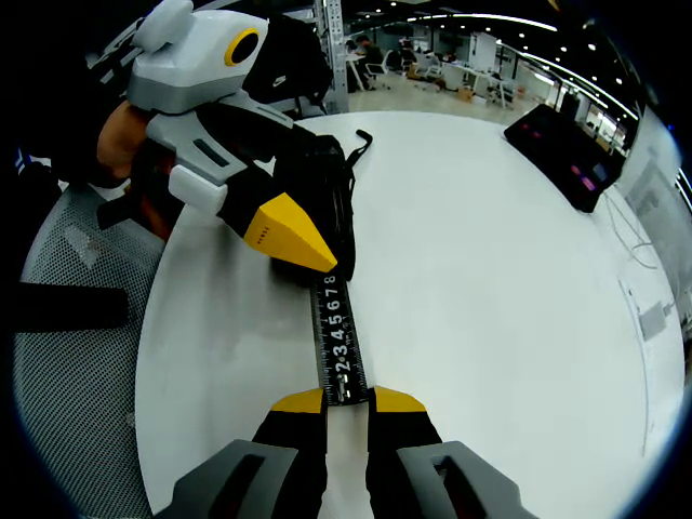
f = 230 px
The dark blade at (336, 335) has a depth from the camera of 12 cm.
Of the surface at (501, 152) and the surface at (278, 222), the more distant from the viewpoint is the surface at (501, 152).
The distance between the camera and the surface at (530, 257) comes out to 17 cm.
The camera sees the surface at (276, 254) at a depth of 12 cm.
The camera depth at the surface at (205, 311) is 17 cm.
